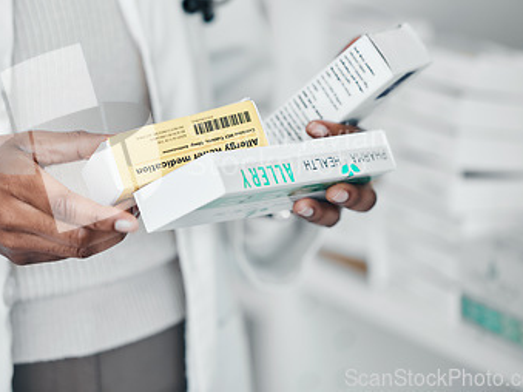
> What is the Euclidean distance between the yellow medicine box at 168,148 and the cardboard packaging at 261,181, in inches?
Somewhere around 2.0 in.
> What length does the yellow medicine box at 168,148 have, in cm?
Roughly 9.7 cm at its longest.
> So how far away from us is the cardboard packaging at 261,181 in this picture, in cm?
I'd say 41.3 cm.
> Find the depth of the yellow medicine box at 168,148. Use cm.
It's 42.9 cm away.
